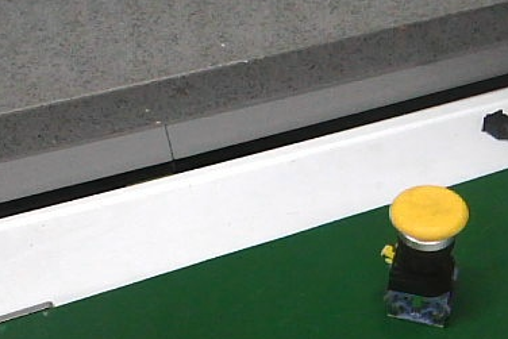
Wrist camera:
Edge to edge, how wide is the yellow mushroom-head push button seen at [427, 214]? [cm] -> 3.2
Give the depth of the yellow mushroom-head push button seen at [427, 214] relative to the camera. [cm] -> 32.1
